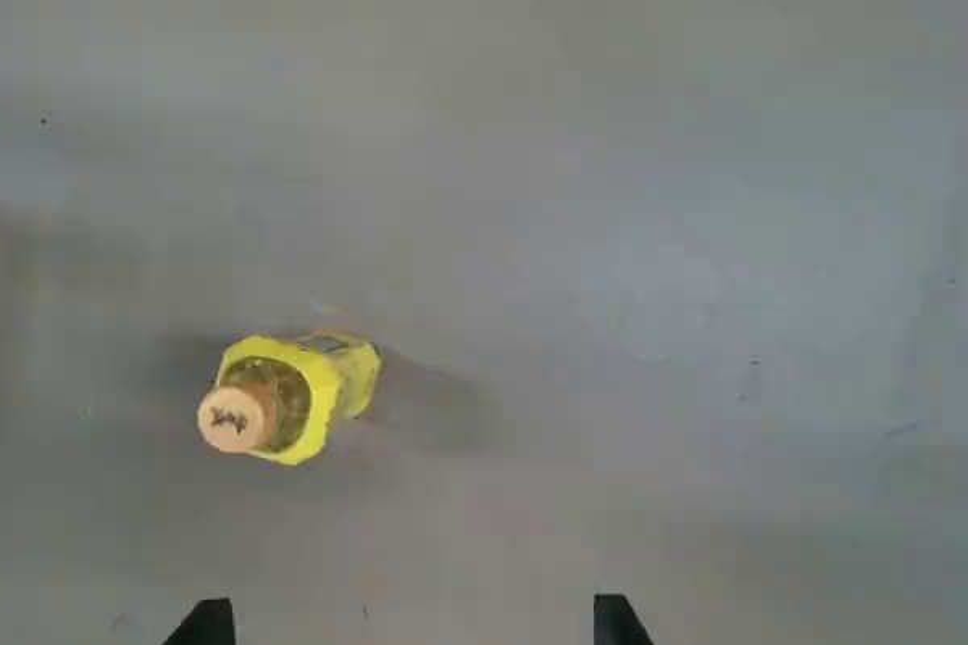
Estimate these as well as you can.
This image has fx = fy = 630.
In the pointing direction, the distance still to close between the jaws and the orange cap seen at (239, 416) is eleven centimetres.
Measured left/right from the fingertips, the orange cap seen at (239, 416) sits eight centimetres to the left.
